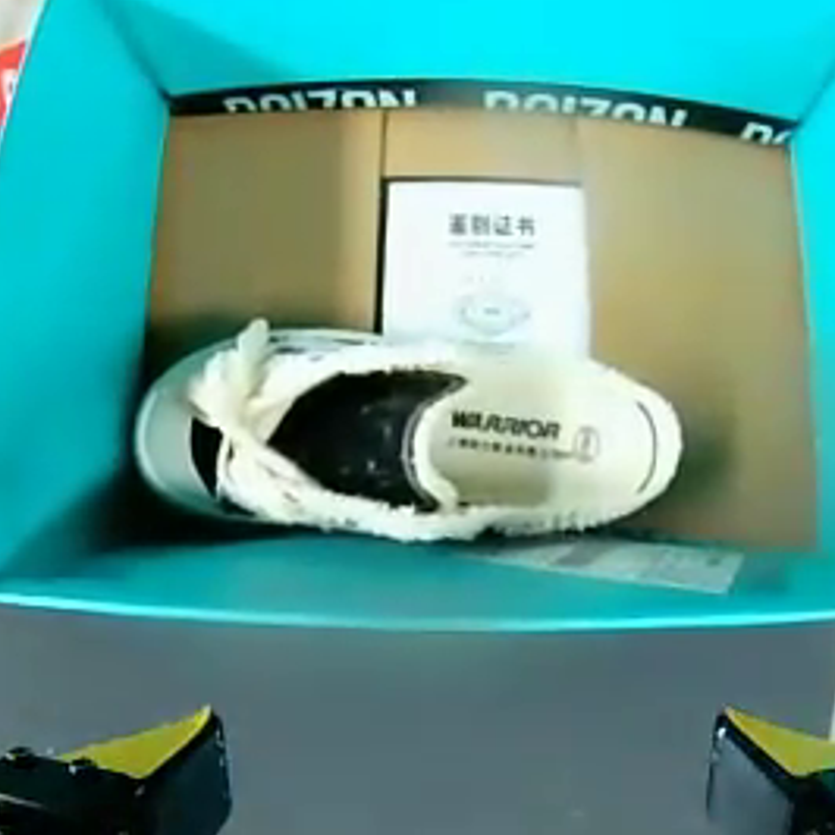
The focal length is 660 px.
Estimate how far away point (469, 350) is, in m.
0.293
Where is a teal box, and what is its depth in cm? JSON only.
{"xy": [139, 39], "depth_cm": 25.6}
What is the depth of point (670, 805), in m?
0.351
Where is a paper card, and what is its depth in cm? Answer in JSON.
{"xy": [488, 258], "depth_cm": 34.4}
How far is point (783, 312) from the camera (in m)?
0.341
